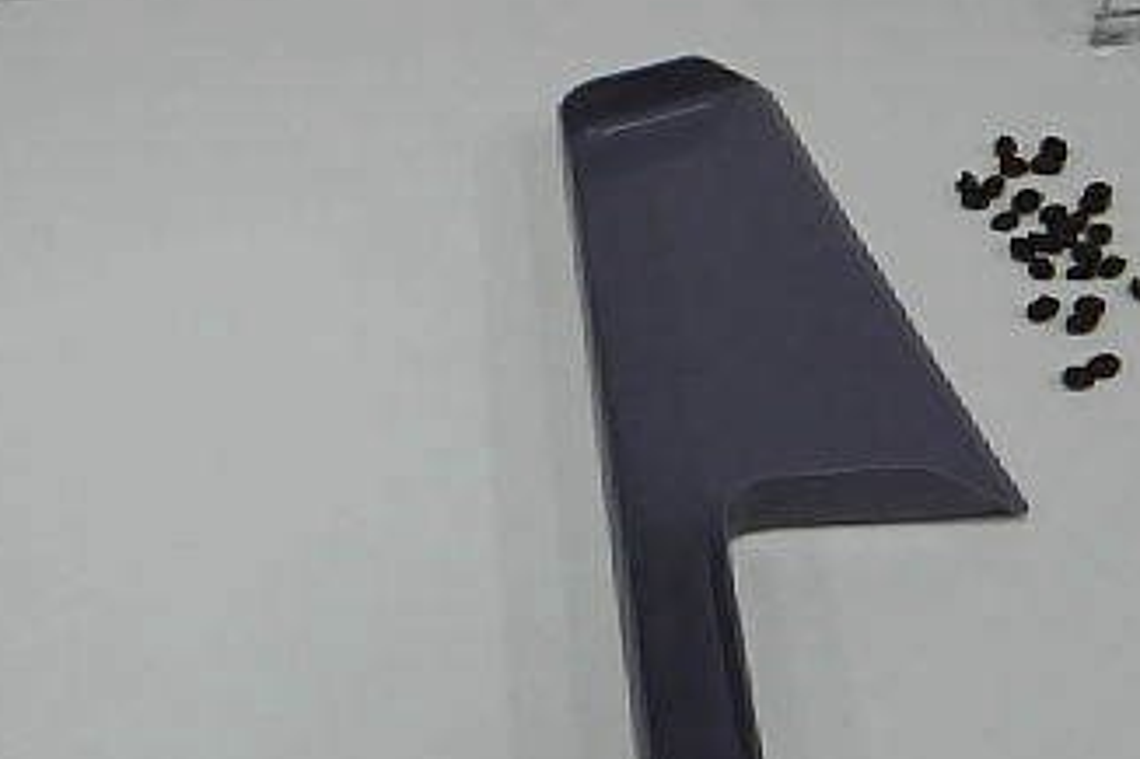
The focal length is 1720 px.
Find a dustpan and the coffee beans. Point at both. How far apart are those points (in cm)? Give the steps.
Dustpan: pixel (778, 348), depth ≈ 49.3 cm
Coffee beans: pixel (1061, 246), depth ≈ 51.9 cm
Offset across the image ≈ 9.5 cm
Depth offset = 51.9 - 49.3 = 2.6 cm
Distance = √(offset across the image² + depth offset²) = √(9.5² + 2.6²) = 9.8 cm
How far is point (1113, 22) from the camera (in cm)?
59.1
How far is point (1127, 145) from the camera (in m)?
0.549
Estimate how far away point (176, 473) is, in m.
0.474
